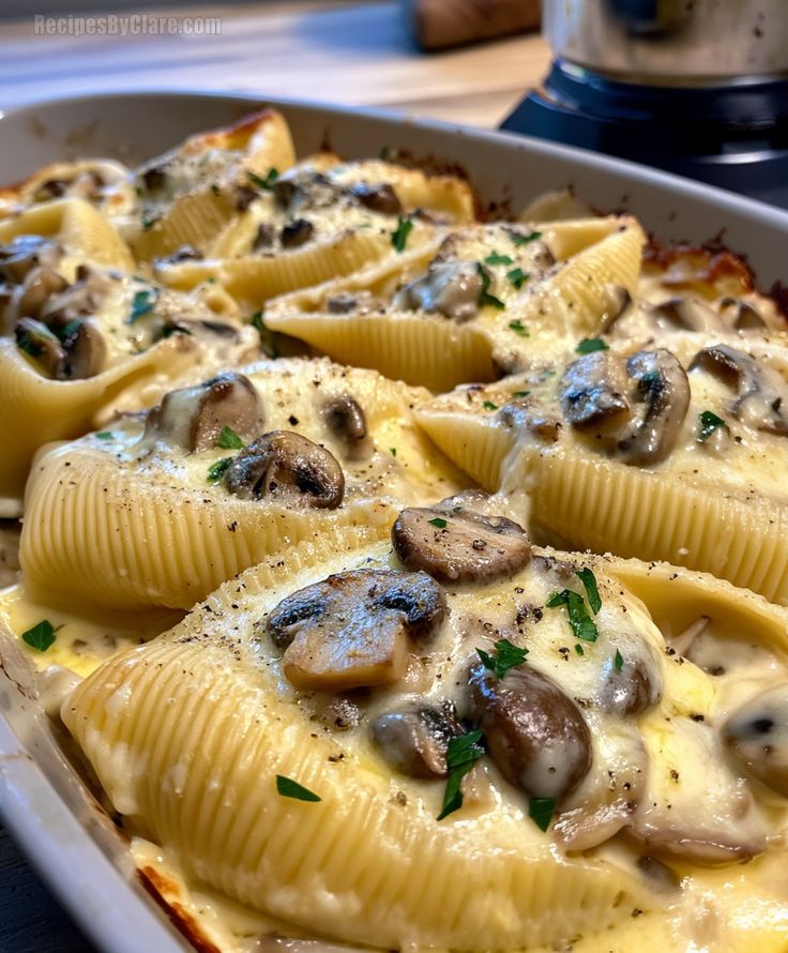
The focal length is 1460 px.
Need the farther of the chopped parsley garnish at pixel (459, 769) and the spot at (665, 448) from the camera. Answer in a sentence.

When the chopped parsley garnish at pixel (459, 769) and the spot at (665, 448) are compared by camera distance, the farther is the spot at (665, 448).

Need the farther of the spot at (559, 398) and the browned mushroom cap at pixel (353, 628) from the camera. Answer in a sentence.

When the spot at (559, 398) and the browned mushroom cap at pixel (353, 628) are compared by camera distance, the farther is the spot at (559, 398).

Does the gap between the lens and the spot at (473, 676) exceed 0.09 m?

yes

